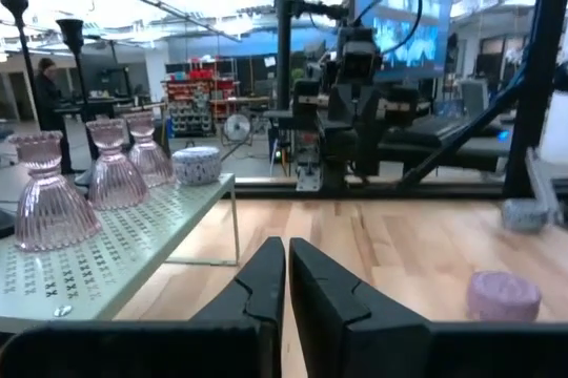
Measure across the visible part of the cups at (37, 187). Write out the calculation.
Real span: about 9.2 cm
Opposite edges: (17, 143), (64, 246)
Span in the image = sqrt((64 - 17)^2 + (246 - 143)^2) = 113 px
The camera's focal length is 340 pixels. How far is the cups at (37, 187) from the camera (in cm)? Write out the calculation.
Distance = focal length * real span / span in the image = 340 * 9.2 / 113 = 27.7 cm
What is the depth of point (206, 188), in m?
0.434
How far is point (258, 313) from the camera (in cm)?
6.0
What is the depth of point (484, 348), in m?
0.036
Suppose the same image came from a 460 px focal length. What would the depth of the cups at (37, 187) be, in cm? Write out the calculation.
Distance = focal length * real span / span in the image = 460 * 9.2 / 113 = 37.5 cm
